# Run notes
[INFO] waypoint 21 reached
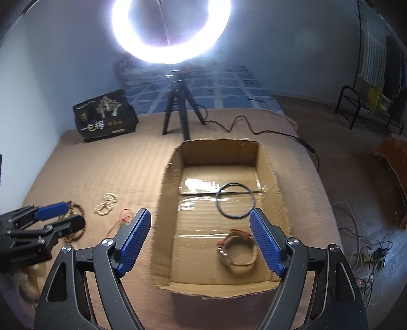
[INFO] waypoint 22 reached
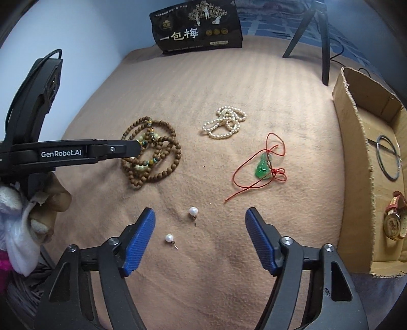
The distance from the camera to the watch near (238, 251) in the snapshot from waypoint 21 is 21.0 centimeters.
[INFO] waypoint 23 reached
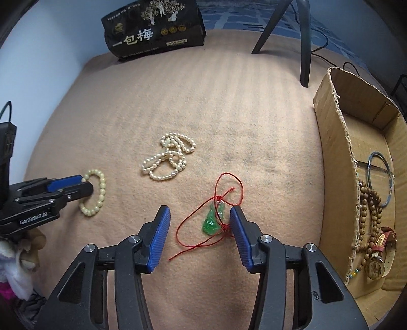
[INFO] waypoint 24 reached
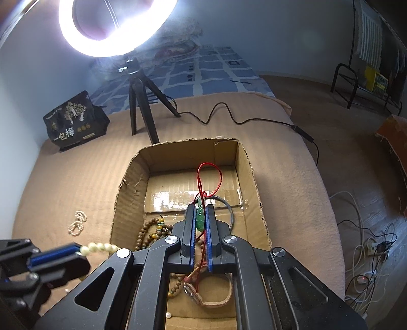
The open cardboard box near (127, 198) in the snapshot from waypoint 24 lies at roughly 20.6 centimeters from the camera.
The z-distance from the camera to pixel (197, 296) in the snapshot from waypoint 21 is 17.1 centimeters.
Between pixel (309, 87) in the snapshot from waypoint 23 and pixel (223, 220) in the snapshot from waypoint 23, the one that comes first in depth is pixel (223, 220) in the snapshot from waypoint 23.
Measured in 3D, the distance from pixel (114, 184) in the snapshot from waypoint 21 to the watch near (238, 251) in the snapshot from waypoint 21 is 30.1 centimeters.
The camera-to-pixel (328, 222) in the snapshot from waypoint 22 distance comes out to 11.2 centimeters.
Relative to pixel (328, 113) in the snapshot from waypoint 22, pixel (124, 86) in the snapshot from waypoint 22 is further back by 18.3 centimeters.
